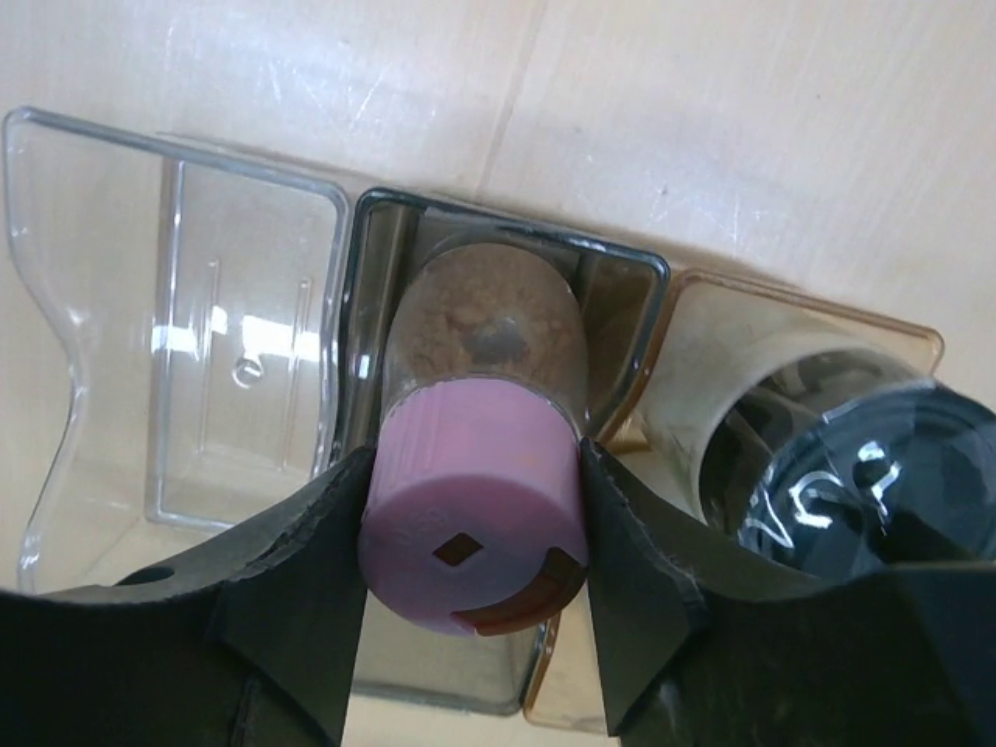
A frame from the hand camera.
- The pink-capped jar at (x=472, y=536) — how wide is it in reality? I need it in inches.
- around 1.6 inches
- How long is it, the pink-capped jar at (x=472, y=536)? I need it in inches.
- around 3.7 inches
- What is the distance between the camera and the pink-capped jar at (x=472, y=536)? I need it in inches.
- around 4.7 inches
